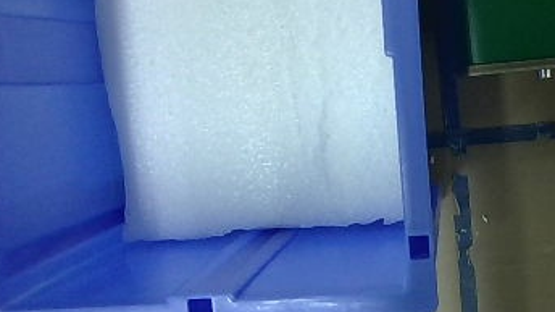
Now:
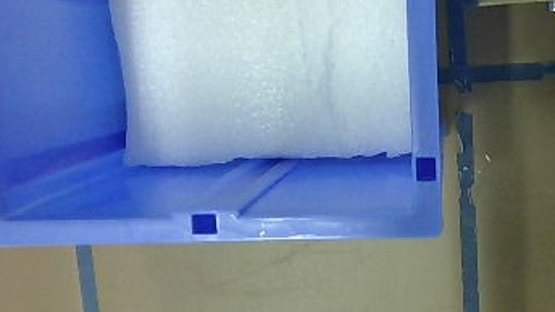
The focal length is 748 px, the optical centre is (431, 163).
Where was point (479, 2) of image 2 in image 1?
[470, 72]
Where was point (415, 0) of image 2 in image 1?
[403, 82]
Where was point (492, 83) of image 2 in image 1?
[487, 145]
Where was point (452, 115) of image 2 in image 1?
[448, 179]
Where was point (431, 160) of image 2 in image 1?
[424, 238]
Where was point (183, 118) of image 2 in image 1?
[180, 193]
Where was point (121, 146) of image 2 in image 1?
[120, 221]
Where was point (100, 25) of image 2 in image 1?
[97, 104]
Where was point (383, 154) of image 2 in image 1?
[380, 221]
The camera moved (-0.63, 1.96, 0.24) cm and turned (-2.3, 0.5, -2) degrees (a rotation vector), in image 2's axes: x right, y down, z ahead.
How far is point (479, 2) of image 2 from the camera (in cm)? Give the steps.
In image 1: (470, 72)
Lens distortion: small
With the camera's turn undone = (470, 72) rotated by (2.3, -0.5, 2) degrees = (467, 43)
Shift in y = 43 - 2 = 41 px
Pixels from centre = 43 - 163 = -120 px
Depth = (focal length * move down - pixels from centre * move ahead) / shift = (748 * 1.96 - (-120) * 0.24) / 41 = (1466.08 - (-28.8)) / 41 = 1494.88 / 41 = 36.5 cm
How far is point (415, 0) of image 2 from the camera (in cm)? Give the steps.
In image 1: (403, 82)
Lens distortion: small
With the camera's turn undone = (403, 82) rotated by (2.3, -0.5, 2) degrees = (400, 50)
Shift in y = 50 - 0 = 50 px
Pixels from centre = 50 - 163 = -113 px
Depth = (focal length * move down - pixels from centre * move ahead) / shift = (748 * 1.96 - (-113) * 0.24) / 50 = (1466.08 - (-27.12)) / 50 = 1493.2 / 50 = 29.9 cm
